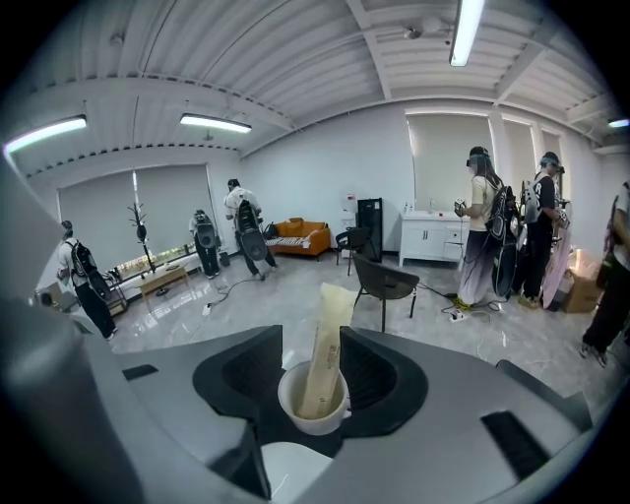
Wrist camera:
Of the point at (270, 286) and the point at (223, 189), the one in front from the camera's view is the point at (270, 286).
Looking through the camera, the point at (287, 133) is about 2.64 m away.
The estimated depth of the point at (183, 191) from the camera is 2.61 m.
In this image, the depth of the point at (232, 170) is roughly 3.40 m.
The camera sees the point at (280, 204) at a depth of 3.42 m.
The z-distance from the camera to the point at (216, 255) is 2.63 m.
